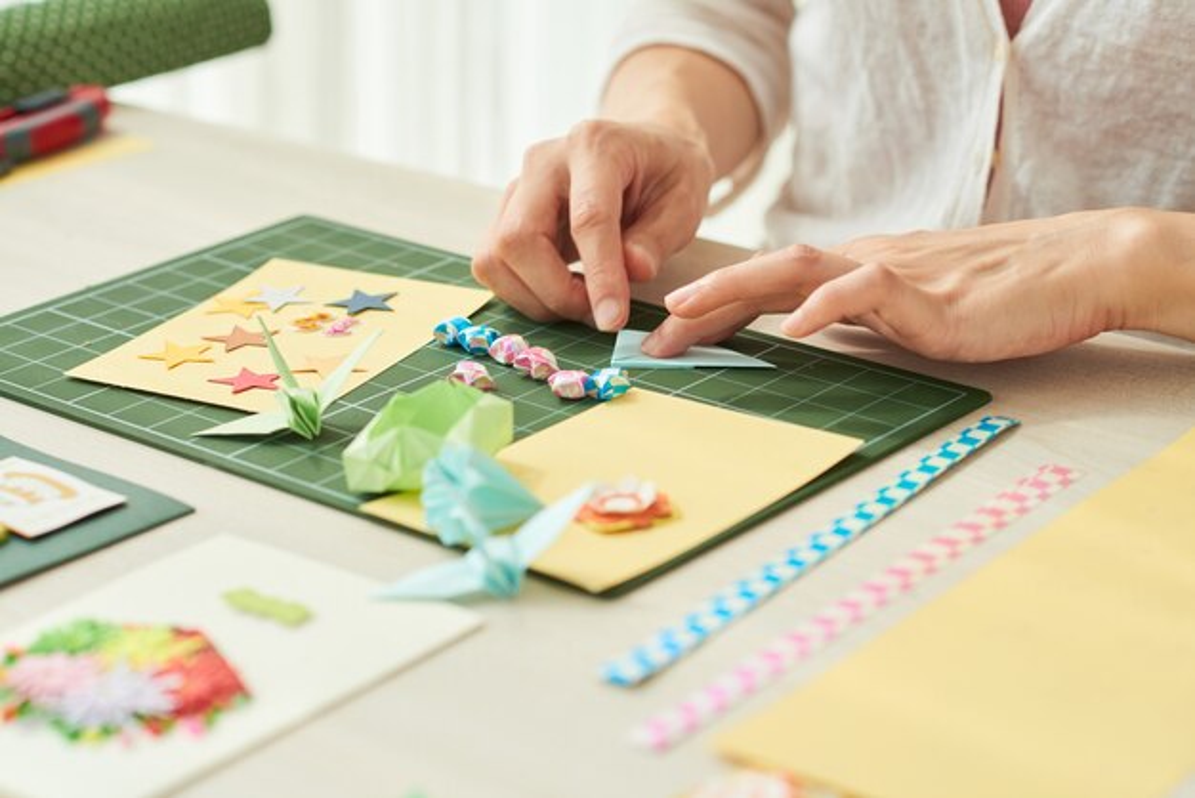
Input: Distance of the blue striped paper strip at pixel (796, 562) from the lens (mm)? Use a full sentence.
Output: The estimated depth of the blue striped paper strip at pixel (796, 562) from the camera is 901 mm.
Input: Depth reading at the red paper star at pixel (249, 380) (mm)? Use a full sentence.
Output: The camera is separated from the red paper star at pixel (249, 380) by 1035 mm.
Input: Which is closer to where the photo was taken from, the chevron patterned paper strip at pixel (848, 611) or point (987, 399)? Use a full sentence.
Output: Of the chevron patterned paper strip at pixel (848, 611) and point (987, 399), the shallower in depth is the chevron patterned paper strip at pixel (848, 611).
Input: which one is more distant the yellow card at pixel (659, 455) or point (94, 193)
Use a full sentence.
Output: As for the yellow card at pixel (659, 455) and point (94, 193), the farther away is point (94, 193).
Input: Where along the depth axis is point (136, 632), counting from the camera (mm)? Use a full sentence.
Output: Seen from the camera, point (136, 632) lies at a depth of 854 mm.
